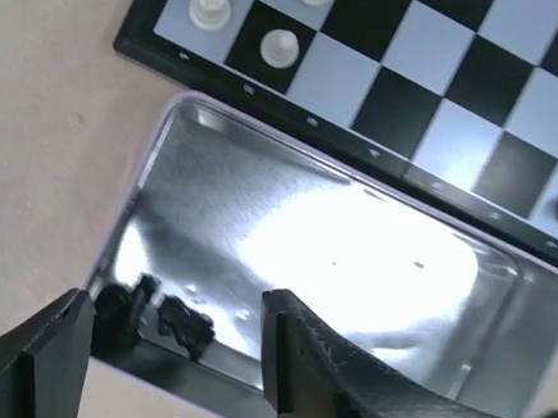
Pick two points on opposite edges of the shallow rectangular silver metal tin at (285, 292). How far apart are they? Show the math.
True span ≈ 19.8 cm
Opposite edges: (120, 211), (527, 411)
Span in the image = sqrt((527 - 120)^2 + (411 - 211)^2) = 453 px
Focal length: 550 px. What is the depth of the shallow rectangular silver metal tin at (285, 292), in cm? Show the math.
Depth = focal length * true span / span in the image = 550 * 19.8 / 453 = 24.0 cm
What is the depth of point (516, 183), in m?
0.253
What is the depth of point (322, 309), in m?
0.269
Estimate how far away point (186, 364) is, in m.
0.256
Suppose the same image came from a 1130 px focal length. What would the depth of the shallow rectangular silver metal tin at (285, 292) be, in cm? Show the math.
Depth = focal length * true span / span in the image = 1130 * 19.8 / 453 = 49.4 cm
